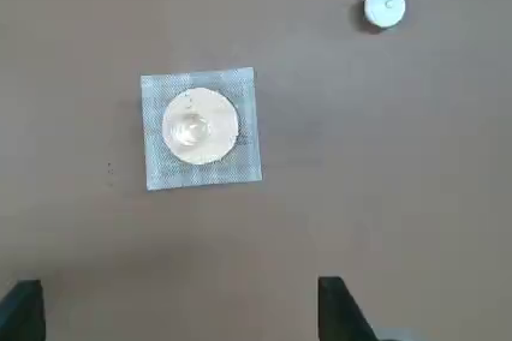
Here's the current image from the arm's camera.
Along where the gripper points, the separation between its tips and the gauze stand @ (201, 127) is 35.2 centimeters.
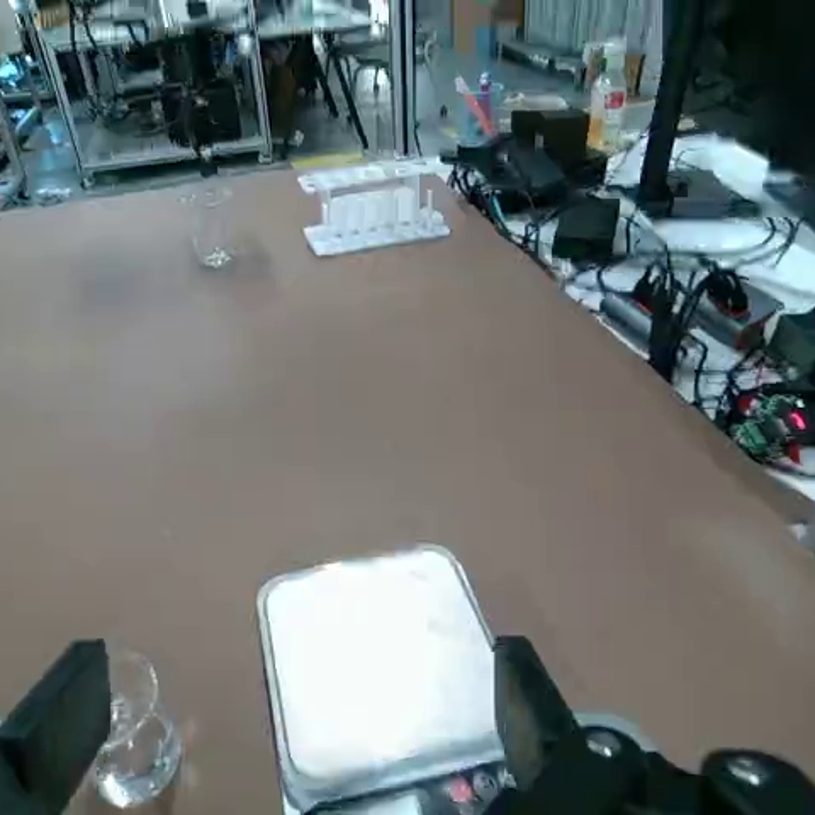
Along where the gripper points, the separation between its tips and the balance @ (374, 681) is 22.5 centimeters.
